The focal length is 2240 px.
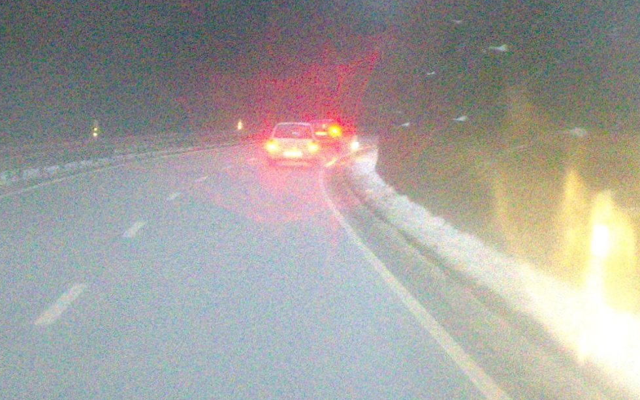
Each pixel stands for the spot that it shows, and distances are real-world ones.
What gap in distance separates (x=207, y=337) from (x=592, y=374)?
9.72ft

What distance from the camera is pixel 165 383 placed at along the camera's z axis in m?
13.2

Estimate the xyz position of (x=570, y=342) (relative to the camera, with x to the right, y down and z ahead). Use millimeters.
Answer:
(1666, 943, 14907)

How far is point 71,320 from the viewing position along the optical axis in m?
17.0

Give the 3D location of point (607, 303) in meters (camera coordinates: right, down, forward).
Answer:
(1.89, 0.68, 14.70)

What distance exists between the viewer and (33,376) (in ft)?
44.2

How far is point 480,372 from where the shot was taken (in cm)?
1391

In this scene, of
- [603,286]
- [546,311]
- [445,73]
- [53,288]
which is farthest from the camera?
[445,73]

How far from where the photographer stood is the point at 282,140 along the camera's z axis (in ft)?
223

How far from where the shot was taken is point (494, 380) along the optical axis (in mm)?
13717

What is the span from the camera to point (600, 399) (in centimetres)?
1262

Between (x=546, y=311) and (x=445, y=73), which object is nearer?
(x=546, y=311)

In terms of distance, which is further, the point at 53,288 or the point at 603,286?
the point at 53,288

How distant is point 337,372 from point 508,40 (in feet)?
66.1

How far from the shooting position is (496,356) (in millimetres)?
15087

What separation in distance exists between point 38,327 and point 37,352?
1497 mm

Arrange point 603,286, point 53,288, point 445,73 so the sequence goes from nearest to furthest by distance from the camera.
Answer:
point 603,286 < point 53,288 < point 445,73

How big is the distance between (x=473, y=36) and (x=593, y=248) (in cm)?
2841

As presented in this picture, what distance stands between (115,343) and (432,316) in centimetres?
376

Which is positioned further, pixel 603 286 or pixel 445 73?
pixel 445 73

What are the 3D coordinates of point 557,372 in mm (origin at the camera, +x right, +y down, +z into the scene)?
(1517, 1101, 14343)

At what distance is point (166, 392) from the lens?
1259 cm

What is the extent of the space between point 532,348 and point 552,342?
0.43 m
